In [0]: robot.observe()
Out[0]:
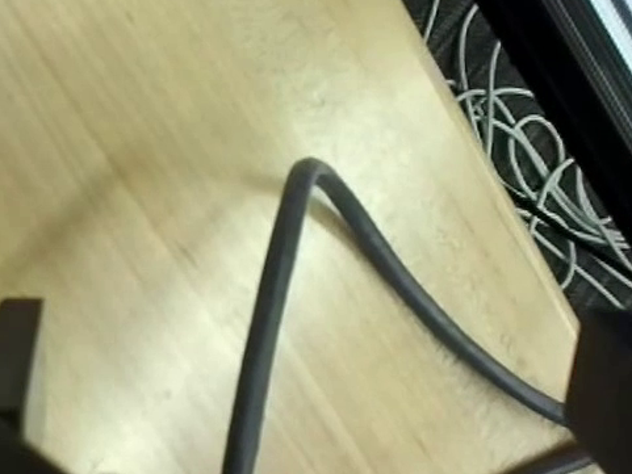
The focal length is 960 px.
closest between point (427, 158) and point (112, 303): point (112, 303)
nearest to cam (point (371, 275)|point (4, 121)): point (4, 121)
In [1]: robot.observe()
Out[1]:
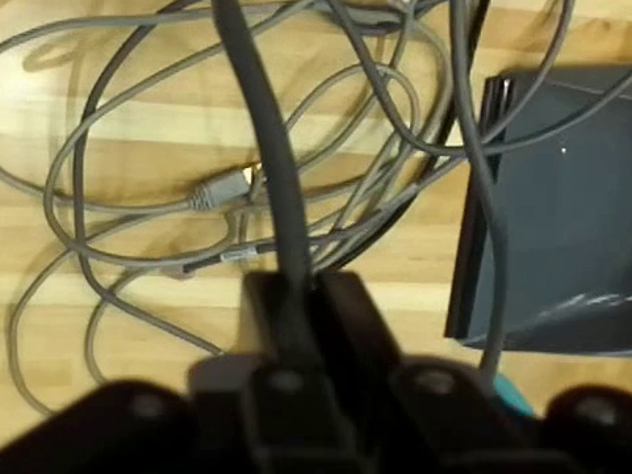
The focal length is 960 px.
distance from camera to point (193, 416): 11.9 cm
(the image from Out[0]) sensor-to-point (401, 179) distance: 28.6 cm
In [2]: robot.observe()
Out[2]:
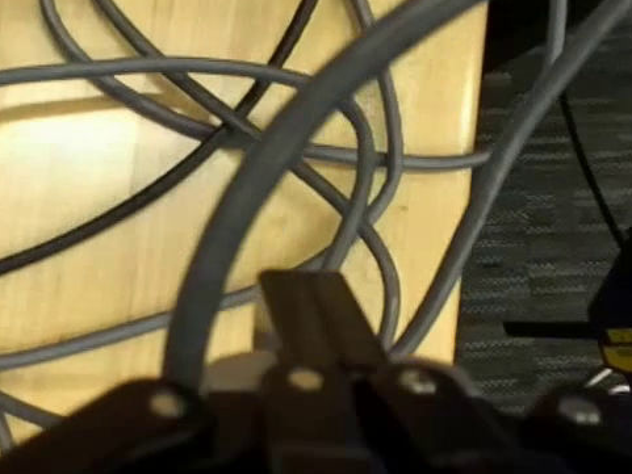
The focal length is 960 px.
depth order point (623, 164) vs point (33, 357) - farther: point (623, 164)
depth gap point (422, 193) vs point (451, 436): 26.8 cm
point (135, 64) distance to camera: 34.4 cm
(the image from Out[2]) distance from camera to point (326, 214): 37.4 cm
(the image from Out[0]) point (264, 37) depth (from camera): 26.2 cm
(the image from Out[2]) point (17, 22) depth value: 34.8 cm
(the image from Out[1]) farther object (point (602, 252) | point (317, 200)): point (602, 252)
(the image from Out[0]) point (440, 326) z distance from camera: 28.9 cm
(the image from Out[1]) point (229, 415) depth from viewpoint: 12.5 cm
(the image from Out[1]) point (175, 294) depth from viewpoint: 62.8 cm
